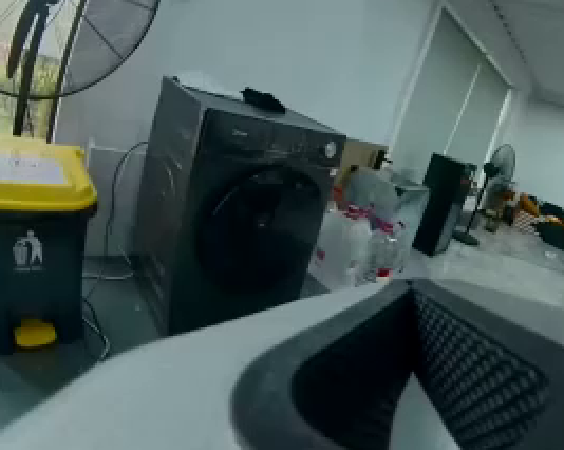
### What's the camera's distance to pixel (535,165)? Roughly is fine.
Roughly 477 cm.

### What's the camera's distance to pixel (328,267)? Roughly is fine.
Roughly 184 cm.

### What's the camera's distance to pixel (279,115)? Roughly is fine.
Roughly 122 cm.

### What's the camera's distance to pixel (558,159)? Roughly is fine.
Roughly 441 cm.

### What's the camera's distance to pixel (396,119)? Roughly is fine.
Roughly 256 cm.

